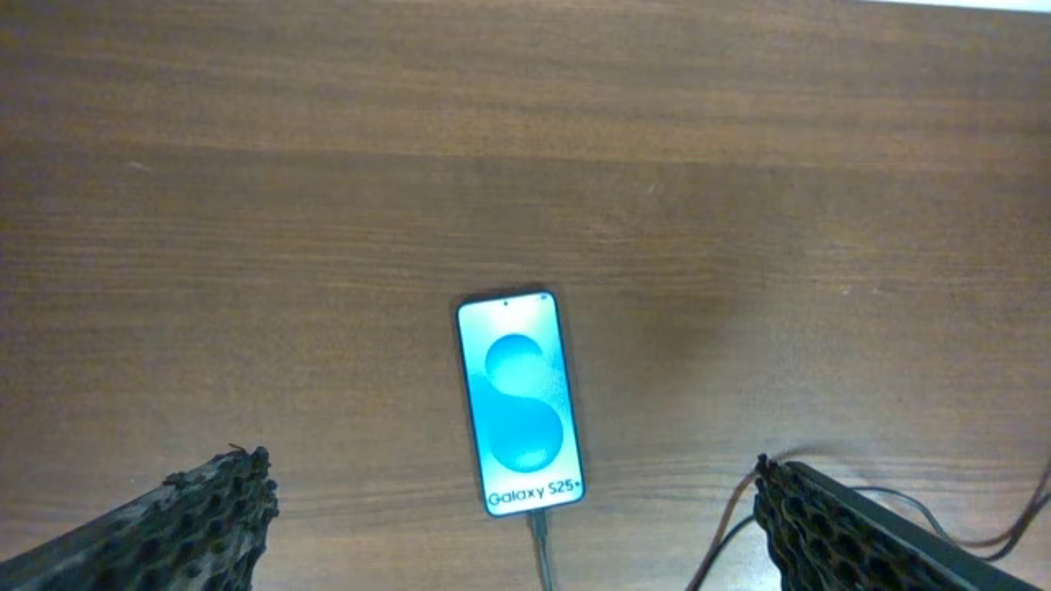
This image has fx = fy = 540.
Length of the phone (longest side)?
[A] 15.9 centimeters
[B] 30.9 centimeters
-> [A] 15.9 centimeters
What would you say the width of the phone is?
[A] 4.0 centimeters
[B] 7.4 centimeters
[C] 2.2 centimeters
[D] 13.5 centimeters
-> [B] 7.4 centimeters
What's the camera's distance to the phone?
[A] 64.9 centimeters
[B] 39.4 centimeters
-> [B] 39.4 centimeters
